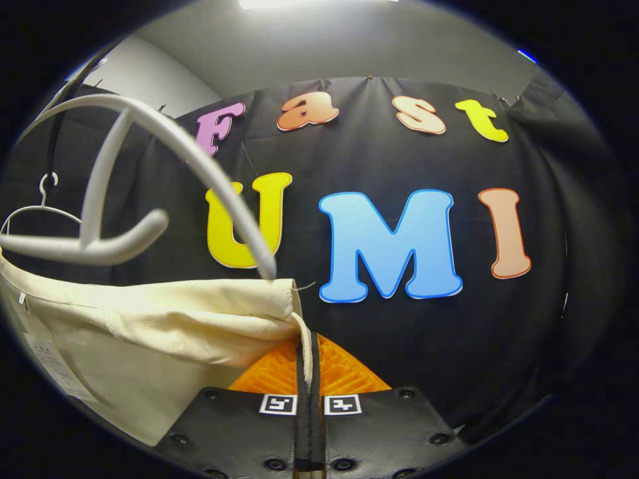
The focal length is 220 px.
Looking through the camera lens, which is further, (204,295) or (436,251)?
(436,251)

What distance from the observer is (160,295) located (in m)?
0.12

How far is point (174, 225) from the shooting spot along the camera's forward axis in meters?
0.61

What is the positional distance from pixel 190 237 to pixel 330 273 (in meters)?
0.46

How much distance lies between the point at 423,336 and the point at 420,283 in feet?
0.49

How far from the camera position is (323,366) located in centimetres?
9.4

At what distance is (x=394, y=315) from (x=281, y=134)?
69.3 centimetres

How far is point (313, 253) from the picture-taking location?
1.674ft

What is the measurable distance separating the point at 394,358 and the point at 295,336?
439mm

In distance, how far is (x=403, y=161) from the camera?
0.52 m

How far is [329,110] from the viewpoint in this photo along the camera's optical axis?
24.59 inches

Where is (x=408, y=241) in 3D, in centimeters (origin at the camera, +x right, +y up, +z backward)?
(20.8, -0.4, -46.8)

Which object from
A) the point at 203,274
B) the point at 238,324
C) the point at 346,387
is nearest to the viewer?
the point at 346,387

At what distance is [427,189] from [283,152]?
1.442ft

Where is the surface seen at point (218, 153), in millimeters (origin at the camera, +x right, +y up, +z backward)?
(-367, 365, -663)

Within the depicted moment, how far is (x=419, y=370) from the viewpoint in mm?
398

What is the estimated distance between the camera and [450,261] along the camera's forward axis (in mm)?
438

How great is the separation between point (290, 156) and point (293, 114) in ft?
0.78

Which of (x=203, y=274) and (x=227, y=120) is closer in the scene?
(x=203, y=274)

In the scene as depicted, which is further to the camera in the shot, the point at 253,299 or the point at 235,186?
the point at 235,186

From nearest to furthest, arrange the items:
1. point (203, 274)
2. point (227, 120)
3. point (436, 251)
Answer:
1. point (436, 251)
2. point (203, 274)
3. point (227, 120)

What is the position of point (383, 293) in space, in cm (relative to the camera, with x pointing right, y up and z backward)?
(14.5, -13.7, -45.4)

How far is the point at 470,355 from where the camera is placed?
377 mm
